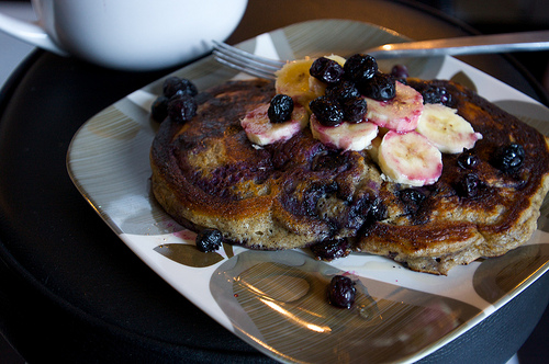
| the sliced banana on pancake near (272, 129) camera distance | 35 cm |
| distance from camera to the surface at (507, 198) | 33 cm |
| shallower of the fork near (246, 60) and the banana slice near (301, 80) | The banana slice |
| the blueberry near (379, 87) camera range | 34 cm |
